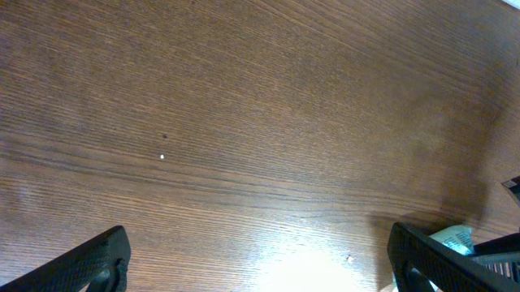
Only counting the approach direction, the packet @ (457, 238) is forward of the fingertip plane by 155 mm.
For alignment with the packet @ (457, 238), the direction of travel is right.
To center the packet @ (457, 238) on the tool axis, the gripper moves 229 mm right and 157 mm down.
